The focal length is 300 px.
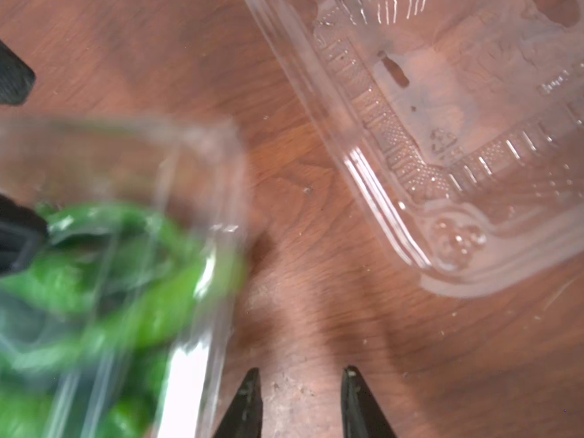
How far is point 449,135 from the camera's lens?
10.8cm

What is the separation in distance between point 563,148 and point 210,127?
0.453ft

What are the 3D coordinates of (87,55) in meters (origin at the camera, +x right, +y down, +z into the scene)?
(-0.104, -0.078, 0.159)

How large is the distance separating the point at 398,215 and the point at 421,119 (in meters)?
0.036

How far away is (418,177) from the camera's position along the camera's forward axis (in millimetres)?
111

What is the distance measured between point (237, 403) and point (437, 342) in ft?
0.244

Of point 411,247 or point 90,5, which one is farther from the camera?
point 90,5

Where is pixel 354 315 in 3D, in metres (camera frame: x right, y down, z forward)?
(0.025, 0.036, 0.116)

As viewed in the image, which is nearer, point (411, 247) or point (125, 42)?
point (411, 247)

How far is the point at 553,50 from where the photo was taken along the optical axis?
0.325ft

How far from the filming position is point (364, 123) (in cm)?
11.7

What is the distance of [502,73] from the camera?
10.4cm

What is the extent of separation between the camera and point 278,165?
12.7 cm

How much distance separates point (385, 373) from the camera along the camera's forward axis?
0.112 metres

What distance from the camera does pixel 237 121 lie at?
0.133 metres

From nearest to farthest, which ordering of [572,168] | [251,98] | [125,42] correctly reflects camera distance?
[572,168] → [251,98] → [125,42]

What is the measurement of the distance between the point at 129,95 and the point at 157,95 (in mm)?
16

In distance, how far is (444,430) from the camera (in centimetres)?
10.6

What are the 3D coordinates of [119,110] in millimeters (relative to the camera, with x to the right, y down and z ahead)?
(-84, -50, 152)

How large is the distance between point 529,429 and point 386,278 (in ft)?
0.222

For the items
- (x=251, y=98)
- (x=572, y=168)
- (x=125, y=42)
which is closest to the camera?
(x=572, y=168)

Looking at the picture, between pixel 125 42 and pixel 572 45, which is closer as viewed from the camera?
pixel 572 45

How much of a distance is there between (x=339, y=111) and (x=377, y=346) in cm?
8.8
